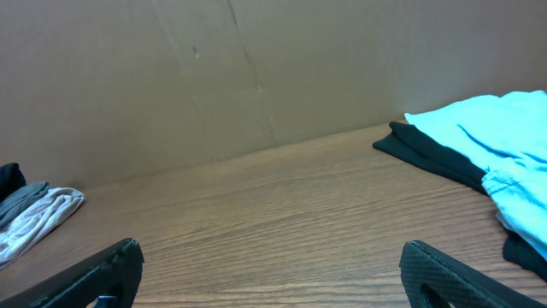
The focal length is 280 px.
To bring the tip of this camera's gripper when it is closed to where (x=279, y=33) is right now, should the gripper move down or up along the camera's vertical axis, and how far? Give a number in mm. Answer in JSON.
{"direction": "up", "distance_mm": 269}

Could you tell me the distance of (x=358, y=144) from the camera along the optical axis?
54.8 cm

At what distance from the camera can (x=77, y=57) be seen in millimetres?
597

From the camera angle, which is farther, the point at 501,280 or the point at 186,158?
the point at 186,158

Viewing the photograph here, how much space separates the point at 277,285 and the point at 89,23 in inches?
24.17

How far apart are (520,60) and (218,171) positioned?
2.120ft

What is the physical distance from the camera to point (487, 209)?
0.318 meters

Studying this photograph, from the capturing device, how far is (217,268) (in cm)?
36.0

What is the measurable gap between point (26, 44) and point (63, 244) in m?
0.434

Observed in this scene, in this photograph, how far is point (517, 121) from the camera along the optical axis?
41.6 cm

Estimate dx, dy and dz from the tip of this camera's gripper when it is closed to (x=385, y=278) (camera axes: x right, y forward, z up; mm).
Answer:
(116, 184, -92)

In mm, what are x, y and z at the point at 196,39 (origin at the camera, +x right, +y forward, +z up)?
(-151, 560, 229)

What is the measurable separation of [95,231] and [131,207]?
0.077 m

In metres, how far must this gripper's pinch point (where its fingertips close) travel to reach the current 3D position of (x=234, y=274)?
0.277

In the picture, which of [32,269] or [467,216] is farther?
[32,269]

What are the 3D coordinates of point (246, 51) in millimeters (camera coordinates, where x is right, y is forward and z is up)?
(-49, 564, 206)

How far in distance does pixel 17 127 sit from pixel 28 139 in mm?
38

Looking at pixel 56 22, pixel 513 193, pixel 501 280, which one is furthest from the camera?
pixel 56 22

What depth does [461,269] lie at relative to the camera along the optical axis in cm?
6.8

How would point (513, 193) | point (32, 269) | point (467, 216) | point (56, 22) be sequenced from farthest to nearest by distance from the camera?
point (56, 22) > point (32, 269) > point (467, 216) > point (513, 193)

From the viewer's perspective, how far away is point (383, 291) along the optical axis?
267mm

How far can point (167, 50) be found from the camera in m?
0.573

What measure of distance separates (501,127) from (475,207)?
0.167 meters

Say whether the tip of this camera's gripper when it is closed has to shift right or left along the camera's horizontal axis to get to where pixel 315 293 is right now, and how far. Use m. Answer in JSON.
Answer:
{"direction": "right", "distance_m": 0.047}

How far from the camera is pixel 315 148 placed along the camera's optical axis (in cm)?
58.7

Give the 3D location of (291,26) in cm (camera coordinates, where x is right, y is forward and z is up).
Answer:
(4.1, 53.6, 24.6)

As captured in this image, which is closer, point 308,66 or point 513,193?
point 513,193
